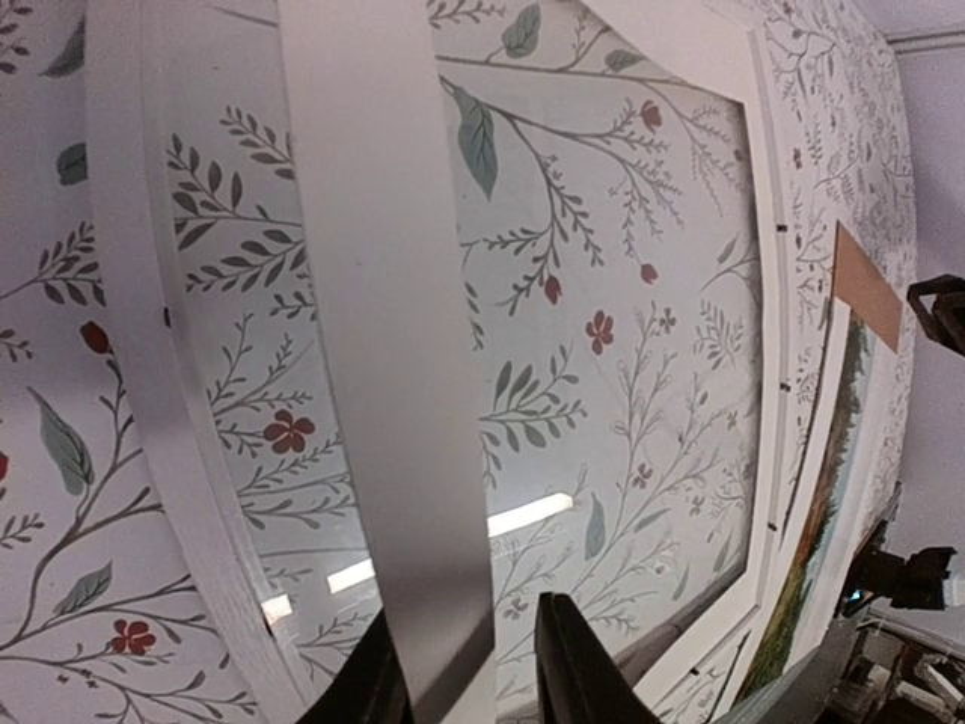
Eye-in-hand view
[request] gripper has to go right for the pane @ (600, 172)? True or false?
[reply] True.
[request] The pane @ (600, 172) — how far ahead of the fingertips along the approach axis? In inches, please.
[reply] Approximately 5.9 inches.
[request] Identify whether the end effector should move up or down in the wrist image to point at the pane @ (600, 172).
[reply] Up from the camera's view.
